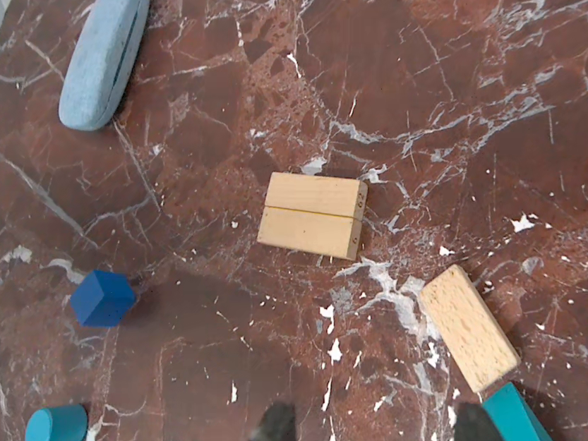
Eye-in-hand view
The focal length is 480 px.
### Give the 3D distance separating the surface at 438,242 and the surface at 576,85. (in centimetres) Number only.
12.6

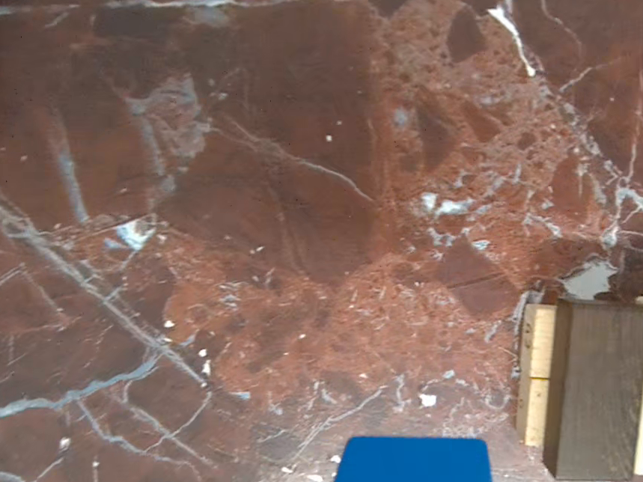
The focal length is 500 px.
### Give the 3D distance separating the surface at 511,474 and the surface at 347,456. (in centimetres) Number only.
12.8

